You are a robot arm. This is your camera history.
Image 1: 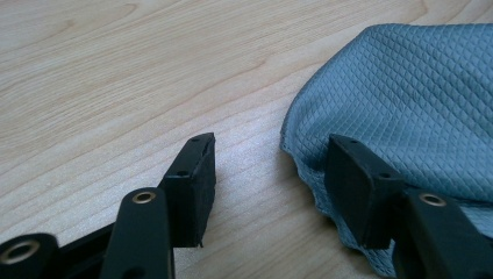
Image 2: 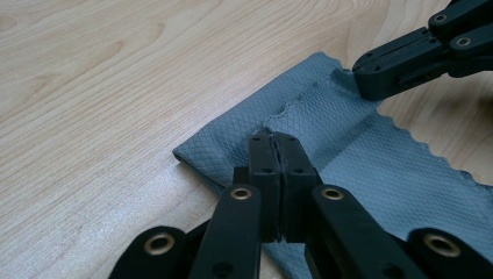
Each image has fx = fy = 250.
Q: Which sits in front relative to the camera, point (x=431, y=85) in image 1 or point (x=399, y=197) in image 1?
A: point (x=399, y=197) in image 1
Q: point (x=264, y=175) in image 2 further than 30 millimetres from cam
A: yep
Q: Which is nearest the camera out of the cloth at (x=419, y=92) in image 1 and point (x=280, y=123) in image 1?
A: the cloth at (x=419, y=92) in image 1
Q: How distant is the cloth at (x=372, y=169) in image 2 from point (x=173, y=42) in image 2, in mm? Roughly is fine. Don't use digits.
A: one hundred fifty-three millimetres
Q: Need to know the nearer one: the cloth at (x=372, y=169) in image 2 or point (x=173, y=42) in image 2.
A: the cloth at (x=372, y=169) in image 2
